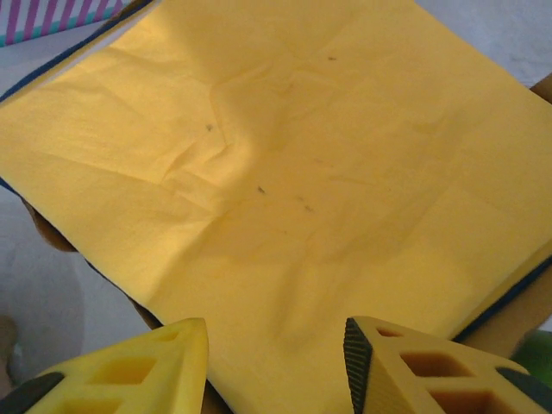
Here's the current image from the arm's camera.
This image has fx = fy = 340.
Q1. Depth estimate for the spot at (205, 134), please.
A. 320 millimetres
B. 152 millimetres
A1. B

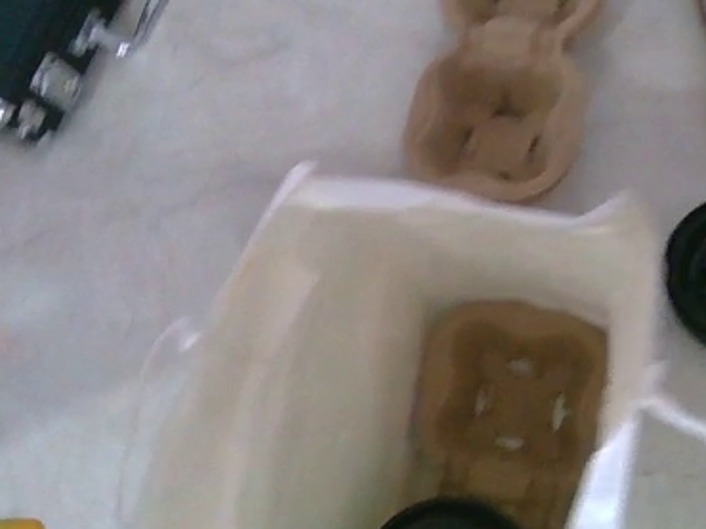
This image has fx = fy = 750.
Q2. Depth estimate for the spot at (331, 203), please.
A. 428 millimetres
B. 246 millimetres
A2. B

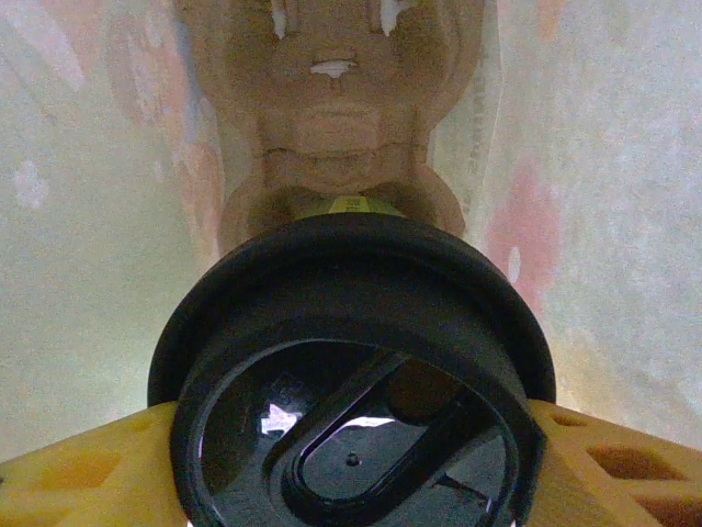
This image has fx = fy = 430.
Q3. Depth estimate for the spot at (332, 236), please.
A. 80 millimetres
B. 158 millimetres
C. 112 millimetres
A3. A

